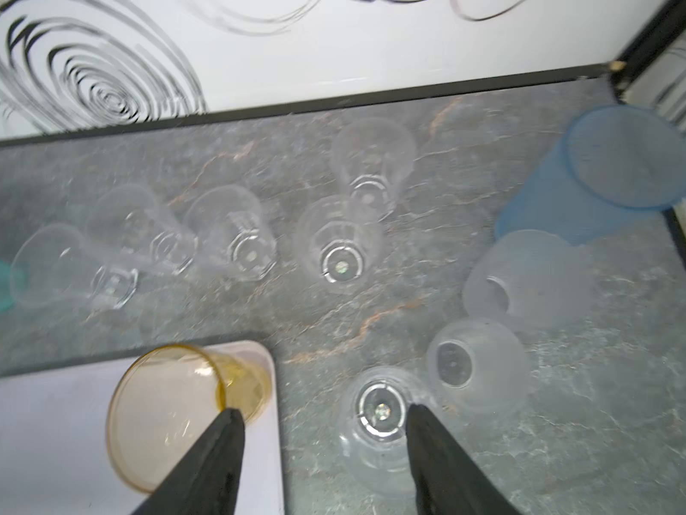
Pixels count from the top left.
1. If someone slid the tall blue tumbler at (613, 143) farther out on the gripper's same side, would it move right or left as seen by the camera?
right
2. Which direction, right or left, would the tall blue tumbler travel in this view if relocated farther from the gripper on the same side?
right
